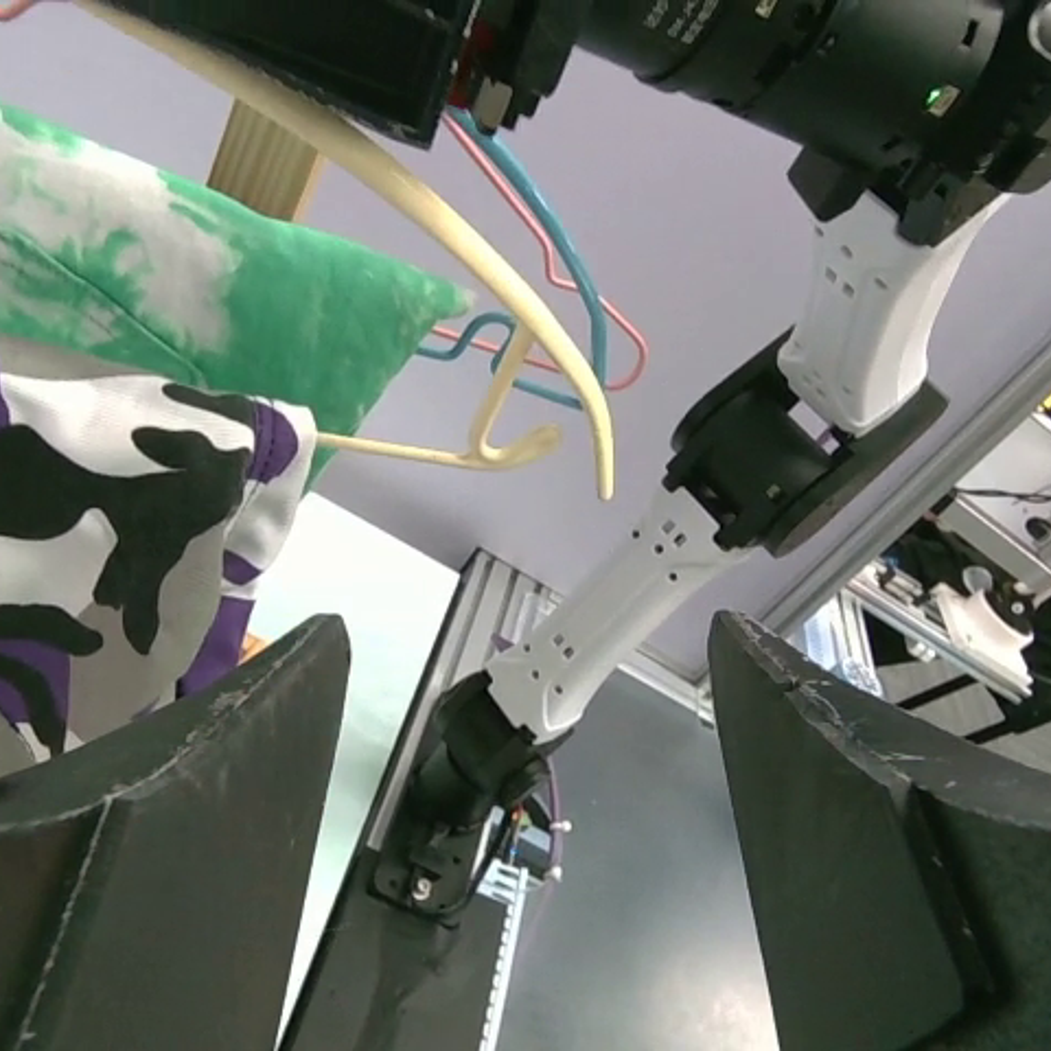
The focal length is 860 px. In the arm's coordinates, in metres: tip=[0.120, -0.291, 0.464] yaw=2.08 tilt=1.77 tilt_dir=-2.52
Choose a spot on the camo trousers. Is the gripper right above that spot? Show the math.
Camo trousers: at (47, 526)
Going straight down, the gripper lands: below the picture
Offset right in the picture ≈ -0.099 m
Offset up in the picture ≈ 0.082 m
Picture right, in the arm's axes = (cos(yaw), sin(yaw)) = (cos(2.08), sin(2.08)) = (-0.487, 0.873)
Picture up, in the arm's axes = (-sin(yaw), cos(yaw)) = (-0.873, -0.487)
Move = offset right * picture right + offset up * picture up = -0.099 * (-0.487, 0.873) + 0.082 * (-0.873, -0.487) = (-0.023, -0.126) m
Target = tip + move = (0.120, -0.291) + (-0.023, -0.126) = (0.097, -0.417) m
Length of the move = sqrt((-0.023)^2 + (-0.126)^2) = 0.128 m
Lined up (within 0.02 m)? 0.128 >= 0.02, so no
